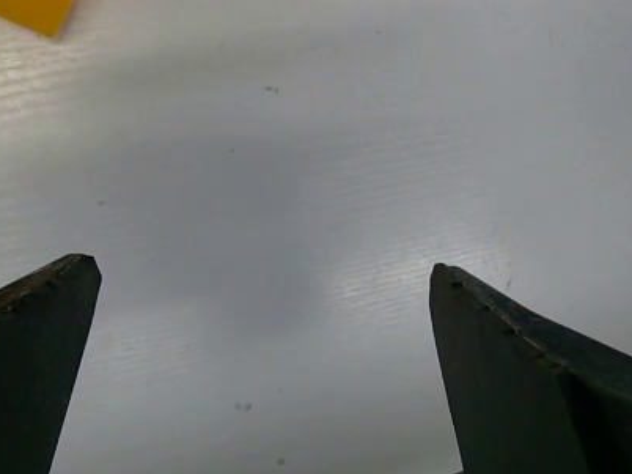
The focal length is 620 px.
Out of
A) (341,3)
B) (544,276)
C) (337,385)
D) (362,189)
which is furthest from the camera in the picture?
(544,276)

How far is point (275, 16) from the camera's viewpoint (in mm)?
282

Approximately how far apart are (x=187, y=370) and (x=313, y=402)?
0.071 m

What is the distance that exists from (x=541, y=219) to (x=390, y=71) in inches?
5.02

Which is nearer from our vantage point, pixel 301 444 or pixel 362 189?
pixel 362 189

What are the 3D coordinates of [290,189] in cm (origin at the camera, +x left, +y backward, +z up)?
(1.3, -30.3, 2.3)

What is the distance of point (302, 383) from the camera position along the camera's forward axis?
0.329 metres

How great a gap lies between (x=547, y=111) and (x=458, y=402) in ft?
0.848

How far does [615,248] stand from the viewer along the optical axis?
0.382 metres

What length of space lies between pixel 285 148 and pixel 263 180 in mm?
19

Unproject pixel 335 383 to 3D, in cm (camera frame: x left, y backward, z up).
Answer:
(-1.0, -33.7, -7.8)

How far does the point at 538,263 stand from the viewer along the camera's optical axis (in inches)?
14.36

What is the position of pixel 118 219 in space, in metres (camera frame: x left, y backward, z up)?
(0.090, -0.278, 0.008)

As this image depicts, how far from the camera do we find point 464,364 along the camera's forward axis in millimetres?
123

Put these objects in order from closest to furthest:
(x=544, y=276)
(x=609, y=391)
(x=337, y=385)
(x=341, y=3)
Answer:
(x=609, y=391)
(x=341, y=3)
(x=337, y=385)
(x=544, y=276)

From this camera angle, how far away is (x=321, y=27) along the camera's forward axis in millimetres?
291

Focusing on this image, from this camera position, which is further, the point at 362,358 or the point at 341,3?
the point at 362,358

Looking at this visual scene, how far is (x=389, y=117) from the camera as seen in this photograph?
313mm

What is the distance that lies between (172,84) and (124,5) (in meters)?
0.039

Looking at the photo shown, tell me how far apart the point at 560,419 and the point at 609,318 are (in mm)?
347

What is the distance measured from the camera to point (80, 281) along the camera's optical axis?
14.1 cm

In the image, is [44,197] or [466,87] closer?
[44,197]

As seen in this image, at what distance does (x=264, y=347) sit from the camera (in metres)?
0.318
